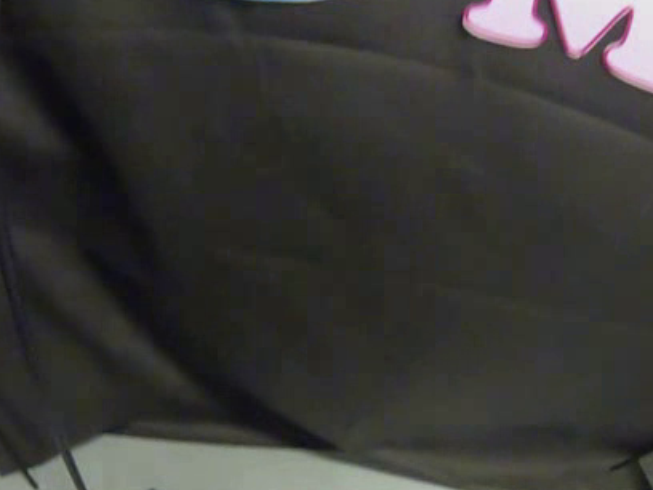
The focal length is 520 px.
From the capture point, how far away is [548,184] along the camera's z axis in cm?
67.1

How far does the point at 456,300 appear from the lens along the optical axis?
786 mm

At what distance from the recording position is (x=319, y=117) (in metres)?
0.655

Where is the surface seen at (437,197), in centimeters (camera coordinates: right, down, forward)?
(15.3, -7.8, 70.0)

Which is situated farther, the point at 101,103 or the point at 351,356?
the point at 351,356

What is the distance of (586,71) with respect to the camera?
58.2 centimetres

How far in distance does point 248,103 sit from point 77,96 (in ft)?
0.849

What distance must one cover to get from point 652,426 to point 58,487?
143.9 cm

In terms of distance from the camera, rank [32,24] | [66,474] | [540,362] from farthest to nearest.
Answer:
[66,474] > [540,362] > [32,24]

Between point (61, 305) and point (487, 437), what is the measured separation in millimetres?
911

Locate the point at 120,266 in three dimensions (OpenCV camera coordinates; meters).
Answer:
(-0.347, 0.030, 0.820)

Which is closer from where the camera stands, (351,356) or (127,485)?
(351,356)

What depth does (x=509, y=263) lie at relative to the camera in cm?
74.3

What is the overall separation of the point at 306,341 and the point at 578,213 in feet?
1.645

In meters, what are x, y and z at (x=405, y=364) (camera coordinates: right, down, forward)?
(0.140, 0.235, 0.867)

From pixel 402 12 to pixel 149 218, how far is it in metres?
0.486

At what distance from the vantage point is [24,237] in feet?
2.613

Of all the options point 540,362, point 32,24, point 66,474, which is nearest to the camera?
point 32,24

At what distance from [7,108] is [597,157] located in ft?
2.876

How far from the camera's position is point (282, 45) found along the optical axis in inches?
24.01

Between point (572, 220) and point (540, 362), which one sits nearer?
point (572, 220)

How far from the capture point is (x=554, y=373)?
0.853 m

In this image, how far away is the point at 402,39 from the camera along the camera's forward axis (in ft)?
1.943
